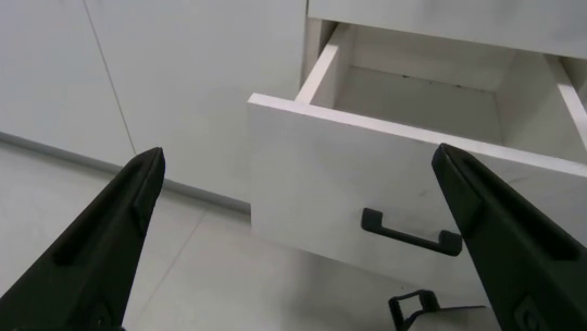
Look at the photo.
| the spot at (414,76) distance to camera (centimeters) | 72.7 |
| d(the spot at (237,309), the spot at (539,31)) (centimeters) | 66.7 |
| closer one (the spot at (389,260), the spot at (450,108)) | spot at (389,260) |
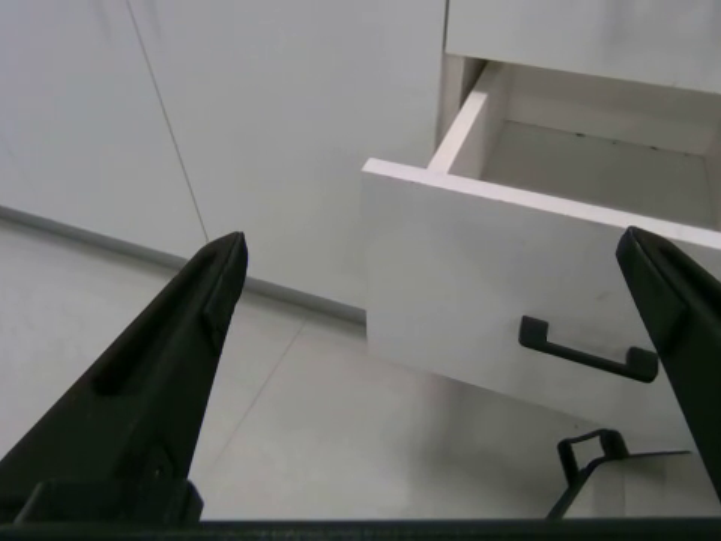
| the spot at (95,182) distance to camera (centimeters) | 85.7 |
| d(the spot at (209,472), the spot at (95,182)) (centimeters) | 51.4 |
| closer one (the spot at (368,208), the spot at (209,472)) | spot at (368,208) |
